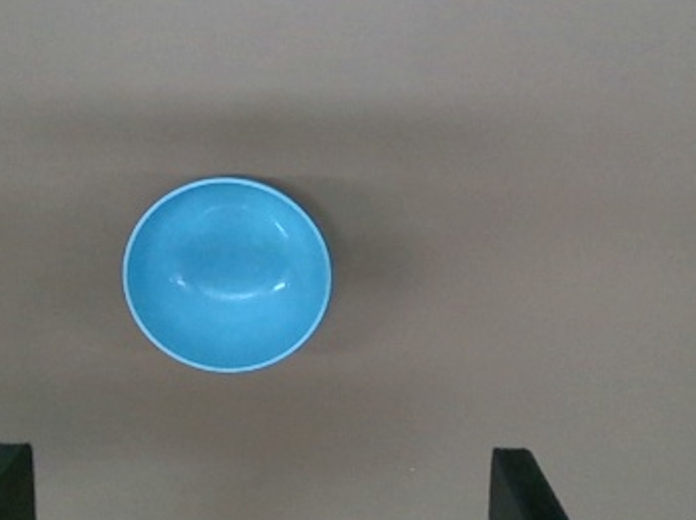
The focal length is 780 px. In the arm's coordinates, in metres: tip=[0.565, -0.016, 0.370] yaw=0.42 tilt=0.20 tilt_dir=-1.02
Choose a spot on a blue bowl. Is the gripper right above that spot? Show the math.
Blue bowl: pixel (226, 263)
Where the gripper would land: (284, 110)
Gap right in the image ≈ -0.045 m
Gap up in the image ≈ -0.105 m
Image right, in the arm's axes = (cos(yaw), sin(yaw)) = (cos(0.42), sin(0.42)) = (0.913, 0.408)
Image up, in the arm's axes = (-sin(yaw), cos(yaw)) = (-0.408, 0.913)
Move = gap right * image right + gap up * image up = -0.045 * (0.913, 0.408) + (-0.105) * (-0.408, 0.913) = (0.002, -0.114) m
Goal = tip + move = (0.565, -0.016) + (0.002, -0.114) = (0.567, -0.130) m
Distance to move = sqrt(0.002^2 + (-0.114)^2) = 0.114 m
Lined up (within 0.02 m)? 0.114 >= 0.02, so no
